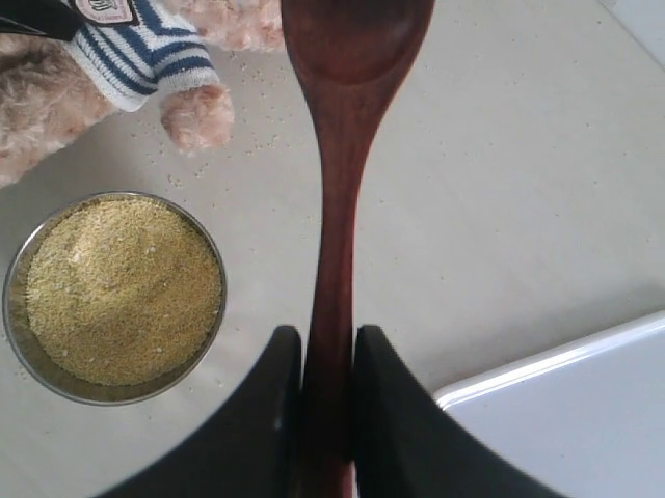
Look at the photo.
Give a pixel on a steel bowl, and its distance along the optical axis in meters. Not visible? Then just say "NOT_FOUND". column 115, row 296, 0.351 metres
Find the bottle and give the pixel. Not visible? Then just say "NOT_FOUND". NOT_FOUND
